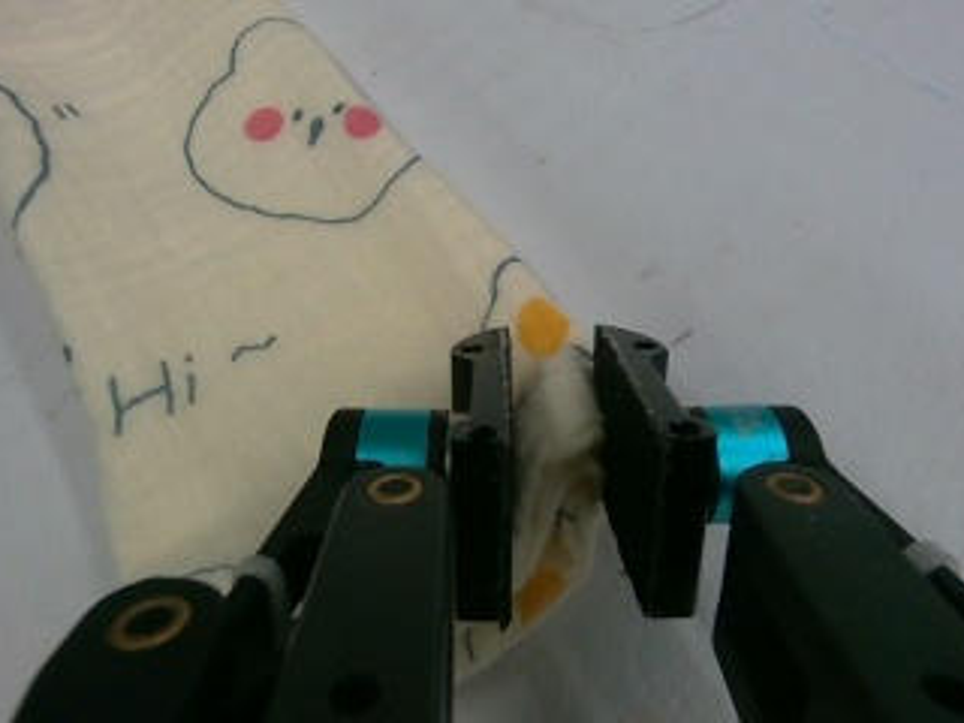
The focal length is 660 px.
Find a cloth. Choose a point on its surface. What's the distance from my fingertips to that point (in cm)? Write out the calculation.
Where the fingertips would meet: pixel (535, 399), depth ≈ 11.2 cm
Cloth: pixel (269, 266), depth ≈ 12.5 cm
Ahead = object depth - fingertip depth = 12.5 - 11.2 = 1.3 cm
Right of the fingertips ≈ -5.0 cm
Down from the fingertips ≈ -2.5 cm
Total distance = sqrt(ahead^2 + right^2 + down^2) = sqrt(1.3^2 + (-5.0)^2 + (-2.5)^2) = 5.7 cm
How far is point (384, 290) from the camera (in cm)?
11.7
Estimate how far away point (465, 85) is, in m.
0.151
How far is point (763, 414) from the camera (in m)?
0.081
